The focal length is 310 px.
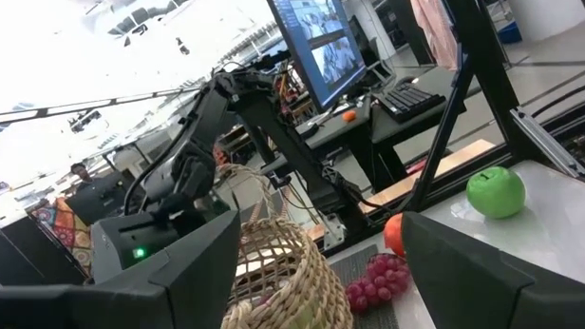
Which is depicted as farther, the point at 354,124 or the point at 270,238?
the point at 354,124

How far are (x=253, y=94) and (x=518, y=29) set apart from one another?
4.328m

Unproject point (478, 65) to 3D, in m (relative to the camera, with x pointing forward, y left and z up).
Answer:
(0.538, -0.327, 0.175)

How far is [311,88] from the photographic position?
921mm

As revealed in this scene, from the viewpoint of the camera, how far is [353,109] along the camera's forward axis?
1.152m

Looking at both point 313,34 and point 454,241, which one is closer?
point 454,241

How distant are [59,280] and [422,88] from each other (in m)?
5.204

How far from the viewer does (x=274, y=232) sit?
0.502 meters

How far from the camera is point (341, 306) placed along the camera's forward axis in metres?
0.377

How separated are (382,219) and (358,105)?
0.619 m

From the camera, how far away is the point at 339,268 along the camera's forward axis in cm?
61.3

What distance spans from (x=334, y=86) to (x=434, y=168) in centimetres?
54.8

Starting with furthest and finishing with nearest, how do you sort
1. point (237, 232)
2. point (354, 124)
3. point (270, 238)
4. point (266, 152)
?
point (266, 152), point (354, 124), point (270, 238), point (237, 232)

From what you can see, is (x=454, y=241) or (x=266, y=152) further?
(x=266, y=152)

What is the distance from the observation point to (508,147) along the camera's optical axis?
590mm

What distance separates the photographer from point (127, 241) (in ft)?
0.890

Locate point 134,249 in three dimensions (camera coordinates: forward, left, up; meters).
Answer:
(0.270, 0.140, -0.075)

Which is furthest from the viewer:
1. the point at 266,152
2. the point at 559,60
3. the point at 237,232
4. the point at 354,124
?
the point at 559,60

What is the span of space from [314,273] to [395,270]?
18.6cm

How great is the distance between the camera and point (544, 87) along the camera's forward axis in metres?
2.543

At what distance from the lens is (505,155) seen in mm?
603

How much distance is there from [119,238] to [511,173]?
0.534 m

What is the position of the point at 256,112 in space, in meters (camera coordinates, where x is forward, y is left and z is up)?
(0.547, 0.063, 0.092)
